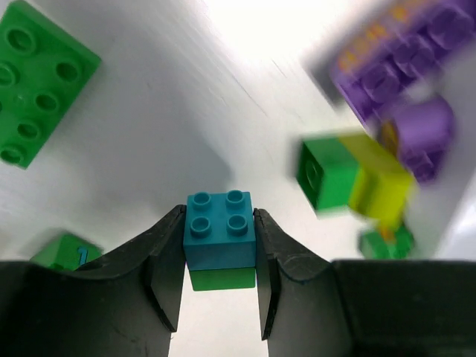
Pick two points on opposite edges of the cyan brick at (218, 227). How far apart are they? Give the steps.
Physical size ≈ 3.6 cm
Endpoints: (217, 193), (220, 268)
Apparent size = sqrt((220 - 217)^2 + (268 - 193)^2) = 75 px
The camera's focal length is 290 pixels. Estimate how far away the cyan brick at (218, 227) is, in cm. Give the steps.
Depth = focal length * physical size / apparent size = 290 * 3.6 / 75 = 13.9 cm
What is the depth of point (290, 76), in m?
0.14
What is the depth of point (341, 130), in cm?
16.7
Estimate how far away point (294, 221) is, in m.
0.21
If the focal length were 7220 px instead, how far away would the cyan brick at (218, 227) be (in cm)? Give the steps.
Depth = focal length * physical size / apparent size = 7220 * 3.6 / 75 = 346.6 cm
